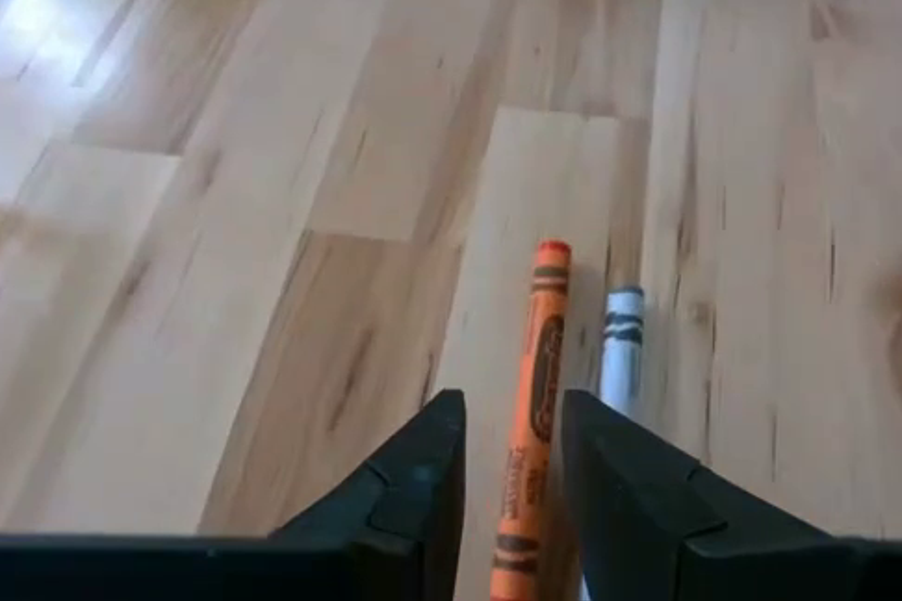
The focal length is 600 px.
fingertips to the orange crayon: Right: 0.2 cm, down: 2.0 cm and forward: 0.6 cm.
